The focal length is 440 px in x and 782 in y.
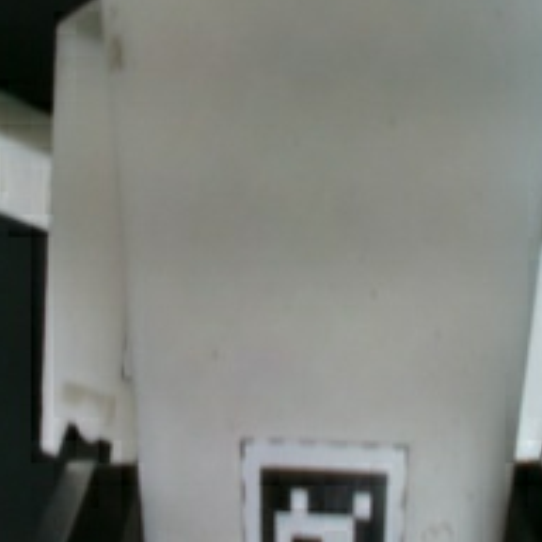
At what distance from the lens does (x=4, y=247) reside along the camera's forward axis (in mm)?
235

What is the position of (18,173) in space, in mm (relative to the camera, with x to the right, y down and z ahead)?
(-116, -25, 209)

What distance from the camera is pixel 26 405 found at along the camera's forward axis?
258 mm

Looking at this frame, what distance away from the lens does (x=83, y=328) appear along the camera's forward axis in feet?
0.362

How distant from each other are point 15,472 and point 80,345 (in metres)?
0.197

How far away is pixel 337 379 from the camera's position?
0.213ft

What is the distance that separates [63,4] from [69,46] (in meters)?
0.137

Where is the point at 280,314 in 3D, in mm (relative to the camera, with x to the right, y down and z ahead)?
(1, 4, 64)

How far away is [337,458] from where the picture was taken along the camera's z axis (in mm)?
67

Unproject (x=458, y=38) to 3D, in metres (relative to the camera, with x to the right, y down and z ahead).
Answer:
(0.023, -0.016, 0.055)

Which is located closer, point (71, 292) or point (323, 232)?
point (323, 232)

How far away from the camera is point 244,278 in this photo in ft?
0.206

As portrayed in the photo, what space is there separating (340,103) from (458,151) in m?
0.016

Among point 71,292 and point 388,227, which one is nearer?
point 388,227

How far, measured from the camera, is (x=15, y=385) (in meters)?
0.255

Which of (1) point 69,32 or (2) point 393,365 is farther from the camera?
(1) point 69,32

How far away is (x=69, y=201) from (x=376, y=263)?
74 millimetres

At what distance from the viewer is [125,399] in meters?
0.116

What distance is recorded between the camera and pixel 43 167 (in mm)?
207

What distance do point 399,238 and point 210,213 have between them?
26mm
